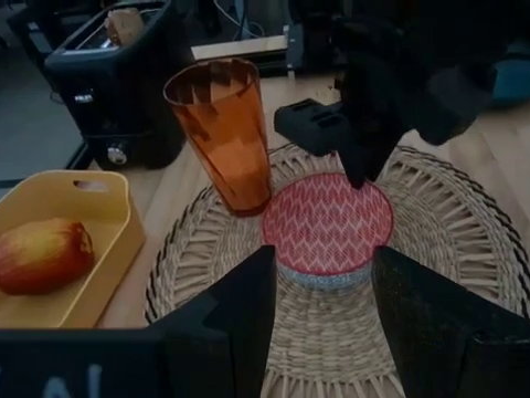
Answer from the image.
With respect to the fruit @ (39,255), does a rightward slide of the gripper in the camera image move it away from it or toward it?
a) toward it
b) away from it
b) away from it
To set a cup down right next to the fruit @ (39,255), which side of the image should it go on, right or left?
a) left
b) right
a) left
